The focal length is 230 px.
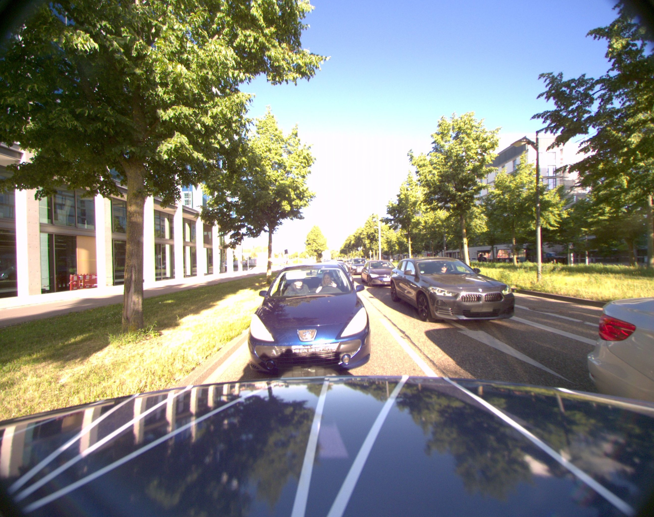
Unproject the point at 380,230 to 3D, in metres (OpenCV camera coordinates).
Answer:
(8.99, -5.32, 39.36)

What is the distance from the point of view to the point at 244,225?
47.6 ft

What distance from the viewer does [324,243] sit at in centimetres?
5290

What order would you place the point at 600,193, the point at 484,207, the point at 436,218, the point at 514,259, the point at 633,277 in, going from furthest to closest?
the point at 436,218 → the point at 484,207 → the point at 514,259 → the point at 600,193 → the point at 633,277

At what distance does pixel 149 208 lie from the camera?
18.5 m

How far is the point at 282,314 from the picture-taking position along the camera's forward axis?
337 centimetres

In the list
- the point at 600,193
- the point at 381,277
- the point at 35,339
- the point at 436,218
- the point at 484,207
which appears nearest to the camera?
the point at 35,339

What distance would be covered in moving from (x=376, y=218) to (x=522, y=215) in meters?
23.8

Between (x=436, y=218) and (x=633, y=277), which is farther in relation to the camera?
(x=436, y=218)

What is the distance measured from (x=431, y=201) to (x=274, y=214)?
10.4 meters

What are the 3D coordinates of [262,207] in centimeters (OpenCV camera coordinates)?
(-335, -272, 1171)

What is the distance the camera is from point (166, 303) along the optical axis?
29.5 feet

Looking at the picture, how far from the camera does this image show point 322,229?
2576 inches

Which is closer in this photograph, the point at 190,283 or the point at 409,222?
the point at 190,283

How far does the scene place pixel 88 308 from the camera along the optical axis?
29.2ft

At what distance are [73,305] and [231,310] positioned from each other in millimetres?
7475

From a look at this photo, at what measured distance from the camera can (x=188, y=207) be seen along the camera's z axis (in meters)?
24.2

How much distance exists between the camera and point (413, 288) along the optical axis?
19.7 feet

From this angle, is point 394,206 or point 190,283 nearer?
point 190,283

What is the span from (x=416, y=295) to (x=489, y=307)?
58.6 inches

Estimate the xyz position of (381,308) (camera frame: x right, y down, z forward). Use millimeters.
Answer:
(1787, 1572, 7695)

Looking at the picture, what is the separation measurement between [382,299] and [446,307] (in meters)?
4.57

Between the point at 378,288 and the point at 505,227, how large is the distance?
2094 cm
